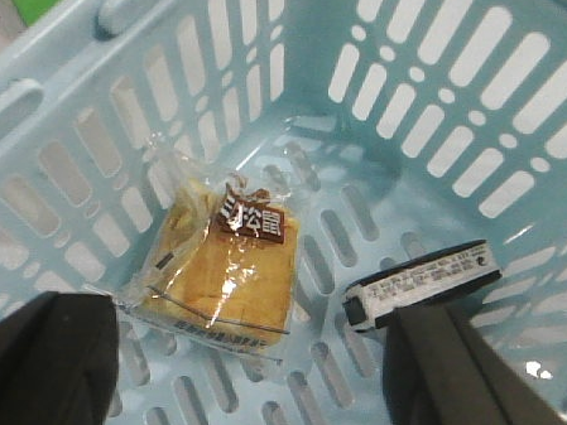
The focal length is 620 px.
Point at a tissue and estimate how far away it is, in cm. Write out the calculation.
Position in the image: (423, 289)
Edges: (346, 313), (493, 255)
Size in the image = √((493 - 346)² + (313 - 255)²) = 158 px
True size ≈ 8.2 cm
Distance = focal length × true size / size in the image = 620 × 8.2 / 158 = 32.2 cm
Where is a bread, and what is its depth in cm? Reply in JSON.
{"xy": [224, 273], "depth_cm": 30.8}
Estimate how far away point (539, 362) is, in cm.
22.4
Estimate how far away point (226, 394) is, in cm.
34.8
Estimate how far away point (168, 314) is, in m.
0.295
